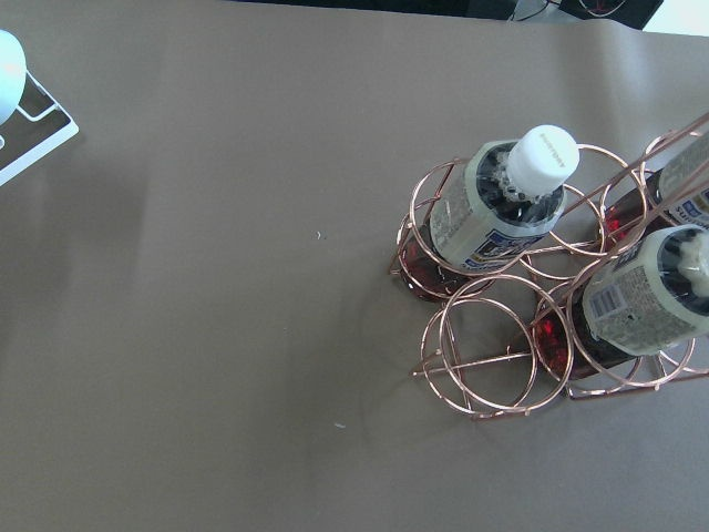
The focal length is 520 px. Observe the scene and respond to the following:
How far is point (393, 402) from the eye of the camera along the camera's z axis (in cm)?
41.8

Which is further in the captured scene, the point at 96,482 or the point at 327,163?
the point at 327,163

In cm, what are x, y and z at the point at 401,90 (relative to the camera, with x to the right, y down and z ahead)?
(4.7, -18.0, 51.8)

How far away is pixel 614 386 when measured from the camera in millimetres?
434

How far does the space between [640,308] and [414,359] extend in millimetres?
188

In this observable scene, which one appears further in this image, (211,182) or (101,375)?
(211,182)

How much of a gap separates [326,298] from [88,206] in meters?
0.22

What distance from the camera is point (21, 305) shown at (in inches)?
16.50

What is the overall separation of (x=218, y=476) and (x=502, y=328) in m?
0.26

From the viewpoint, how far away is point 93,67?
0.50 meters

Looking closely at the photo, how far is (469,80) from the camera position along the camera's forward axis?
52.9cm

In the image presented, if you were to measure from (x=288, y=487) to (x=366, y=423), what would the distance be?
0.247 feet

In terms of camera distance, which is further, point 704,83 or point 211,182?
point 704,83

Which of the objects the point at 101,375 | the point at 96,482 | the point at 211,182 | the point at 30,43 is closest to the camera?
the point at 96,482

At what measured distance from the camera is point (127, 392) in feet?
1.32

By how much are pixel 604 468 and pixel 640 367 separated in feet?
0.31

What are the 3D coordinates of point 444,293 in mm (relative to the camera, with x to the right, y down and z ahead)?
(71, 19, 407)

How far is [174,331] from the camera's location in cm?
42.2

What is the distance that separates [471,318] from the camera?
446mm

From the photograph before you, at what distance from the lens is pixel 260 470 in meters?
0.39

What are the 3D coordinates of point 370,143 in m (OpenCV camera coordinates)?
(0.015, -0.121, 0.495)

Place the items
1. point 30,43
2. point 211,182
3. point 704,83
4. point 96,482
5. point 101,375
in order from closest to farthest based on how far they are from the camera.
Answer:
point 96,482, point 101,375, point 211,182, point 30,43, point 704,83

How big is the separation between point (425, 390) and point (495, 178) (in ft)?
0.69
